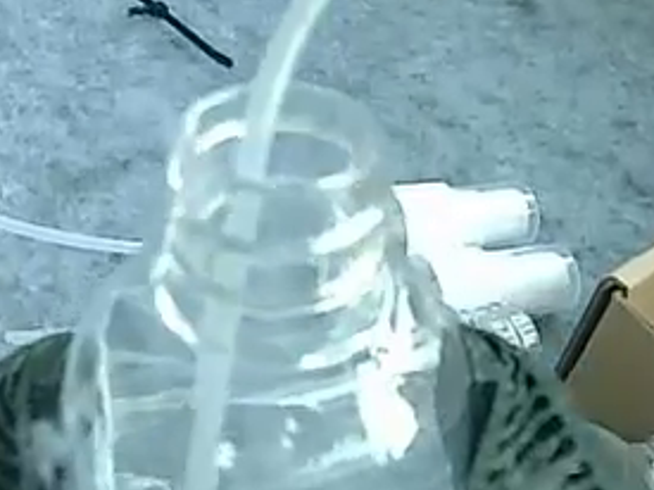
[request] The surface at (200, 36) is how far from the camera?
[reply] The camera is 33.0 centimeters from the surface at (200, 36).
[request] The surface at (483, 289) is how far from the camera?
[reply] The camera is 25.6 centimeters from the surface at (483, 289).
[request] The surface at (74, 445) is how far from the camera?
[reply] The camera is 11.2 centimeters from the surface at (74, 445).
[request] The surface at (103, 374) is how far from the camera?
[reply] The camera is 11.3 centimeters from the surface at (103, 374).
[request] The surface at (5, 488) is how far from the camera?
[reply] The camera is 10.2 centimeters from the surface at (5, 488).
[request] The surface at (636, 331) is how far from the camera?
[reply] The camera is 23.2 centimeters from the surface at (636, 331).
